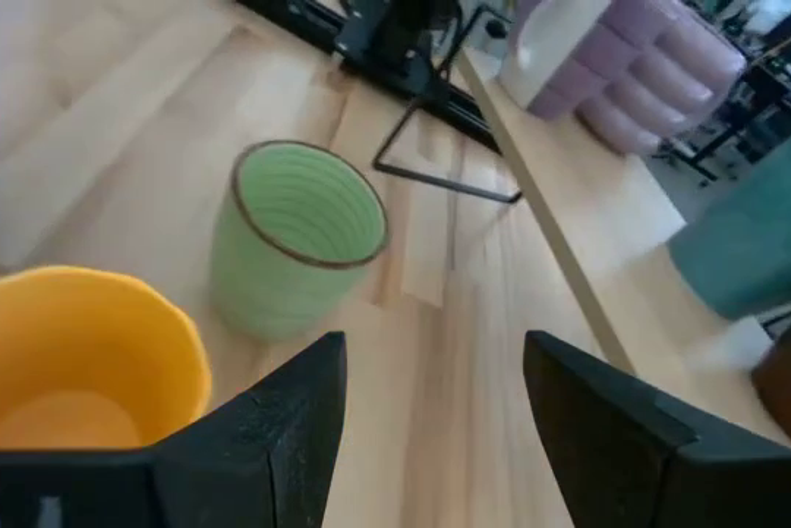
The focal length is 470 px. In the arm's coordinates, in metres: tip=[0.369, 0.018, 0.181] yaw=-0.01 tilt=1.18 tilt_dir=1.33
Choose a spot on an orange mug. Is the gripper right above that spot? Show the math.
Orange mug: at (63, 352)
Spot straight below the gripper: below the image
Offset right in the image ≈ -0.094 m
Offset up in the image ≈ 0.049 m
Image right, in the arm's axes = (cos(yaw), sin(yaw)) = (cos(-0.01), sin(-0.01)) = (1.000, -0.010)
Image up, in the arm's axes = (-sin(yaw), cos(yaw)) = (0.010, 1.000)
Move = offset right × image right + offset up × image up = -0.094 × (1.000, -0.010) + 0.049 × (0.010, 1.000) = (-0.094, 0.050) m
Target = tip + move = (0.369, 0.018) + (-0.094, 0.050) = (0.275, 0.068) m
Distance to move = √((-0.094)² + 0.050²) = 0.106 m
Lined up (within 0.02 m)? 0.106 ≥ 0.02, so no
